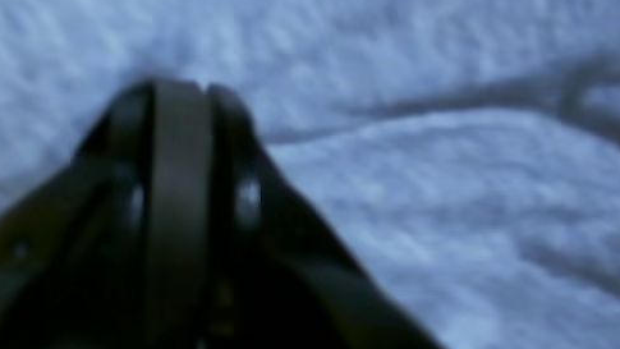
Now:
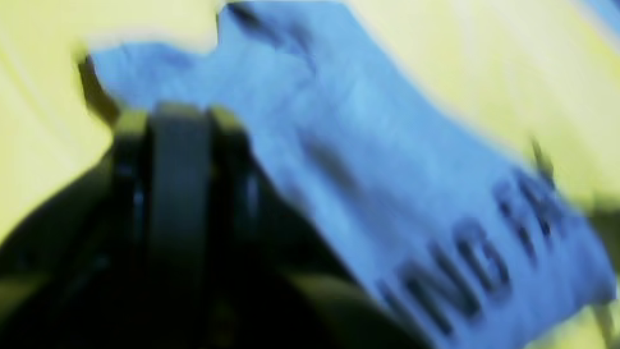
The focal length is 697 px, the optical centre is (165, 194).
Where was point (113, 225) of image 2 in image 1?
on the gripper
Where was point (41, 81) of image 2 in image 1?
out of view
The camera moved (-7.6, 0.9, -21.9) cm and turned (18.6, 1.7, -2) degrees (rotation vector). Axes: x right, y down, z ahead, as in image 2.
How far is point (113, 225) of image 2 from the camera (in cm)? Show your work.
In image 1: it moves with the camera, so can't triangulate
Depth: about 9.2 cm
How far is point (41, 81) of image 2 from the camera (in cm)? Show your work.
In image 1: out of view, so can't triangulate
Depth: about 29.7 cm
